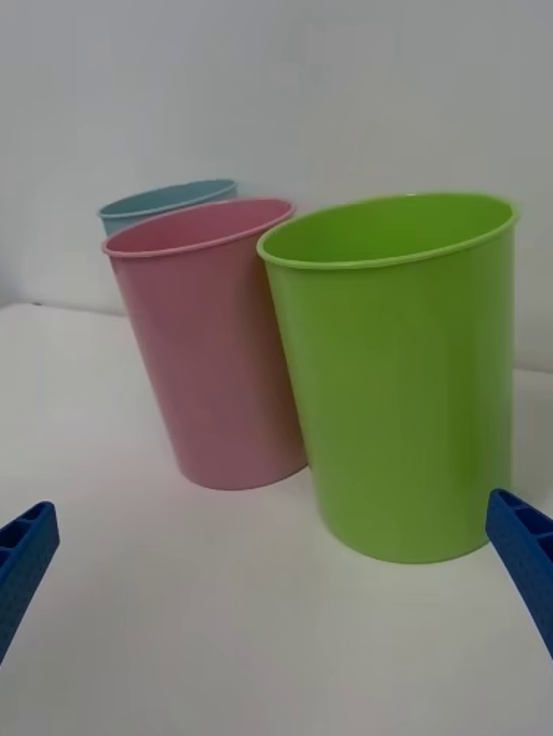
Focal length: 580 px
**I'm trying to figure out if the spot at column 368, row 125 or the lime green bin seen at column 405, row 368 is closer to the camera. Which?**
the lime green bin seen at column 405, row 368

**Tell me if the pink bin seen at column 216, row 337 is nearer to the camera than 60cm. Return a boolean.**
true

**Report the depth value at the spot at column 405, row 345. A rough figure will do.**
around 32cm

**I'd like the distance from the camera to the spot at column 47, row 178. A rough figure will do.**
around 93cm

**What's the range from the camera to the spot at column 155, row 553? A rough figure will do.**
around 46cm

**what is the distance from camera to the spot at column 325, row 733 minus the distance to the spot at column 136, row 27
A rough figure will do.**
around -37cm

